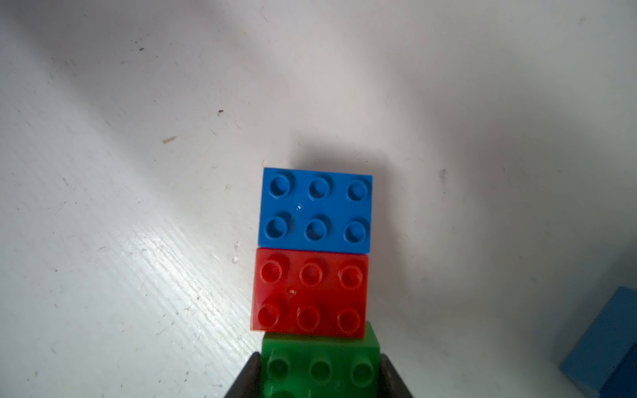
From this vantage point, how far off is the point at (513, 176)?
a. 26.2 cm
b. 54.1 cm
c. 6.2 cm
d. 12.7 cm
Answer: d
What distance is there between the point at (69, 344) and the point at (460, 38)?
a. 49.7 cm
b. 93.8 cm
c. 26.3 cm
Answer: c
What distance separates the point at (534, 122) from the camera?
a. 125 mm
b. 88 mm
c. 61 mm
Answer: a
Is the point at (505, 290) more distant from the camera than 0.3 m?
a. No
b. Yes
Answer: a
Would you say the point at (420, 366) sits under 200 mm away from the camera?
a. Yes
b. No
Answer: a
